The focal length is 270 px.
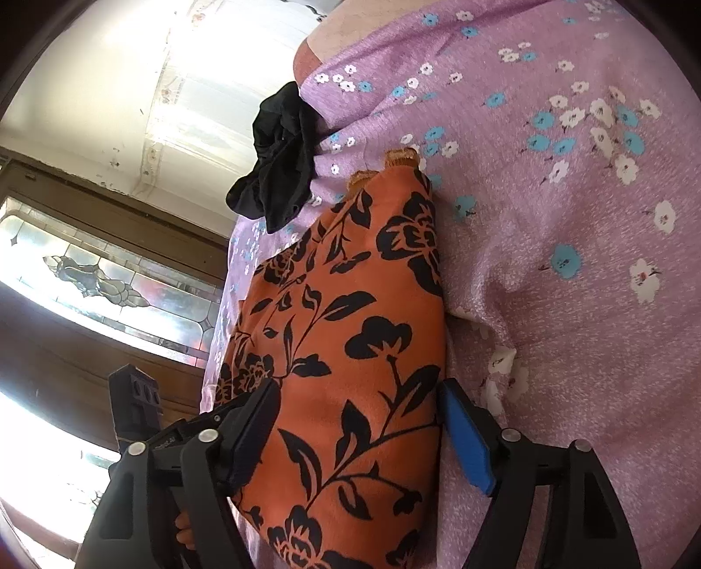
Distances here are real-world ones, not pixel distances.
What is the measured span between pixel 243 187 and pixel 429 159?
16.62 inches

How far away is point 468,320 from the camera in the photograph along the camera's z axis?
0.138 m

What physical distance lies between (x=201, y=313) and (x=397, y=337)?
108.9 centimetres

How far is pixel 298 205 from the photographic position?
0.413 m

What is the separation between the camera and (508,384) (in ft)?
0.359

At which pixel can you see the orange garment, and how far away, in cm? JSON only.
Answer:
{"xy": [351, 333], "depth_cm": 13.2}

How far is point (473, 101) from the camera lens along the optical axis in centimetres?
18.8

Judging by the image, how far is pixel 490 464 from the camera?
0.208ft

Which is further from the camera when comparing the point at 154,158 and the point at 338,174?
the point at 154,158

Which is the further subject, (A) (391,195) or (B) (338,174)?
(B) (338,174)

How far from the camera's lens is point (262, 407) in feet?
0.314

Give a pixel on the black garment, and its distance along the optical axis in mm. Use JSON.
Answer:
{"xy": [279, 156], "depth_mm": 439}

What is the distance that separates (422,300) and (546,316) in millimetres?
64

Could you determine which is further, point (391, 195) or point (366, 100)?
point (366, 100)

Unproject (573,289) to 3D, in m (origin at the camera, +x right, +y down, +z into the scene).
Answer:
(0.104, -0.009, 0.097)

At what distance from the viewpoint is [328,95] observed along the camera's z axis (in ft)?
1.221

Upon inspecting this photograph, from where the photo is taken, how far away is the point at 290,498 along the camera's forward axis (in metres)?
0.115

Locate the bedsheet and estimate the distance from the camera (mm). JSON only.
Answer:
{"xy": [569, 219], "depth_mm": 100}

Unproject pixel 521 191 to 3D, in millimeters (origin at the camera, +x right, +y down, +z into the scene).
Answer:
(102, -71, 131)

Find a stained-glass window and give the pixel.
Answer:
(105, 279)

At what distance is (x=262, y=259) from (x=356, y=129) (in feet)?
0.936
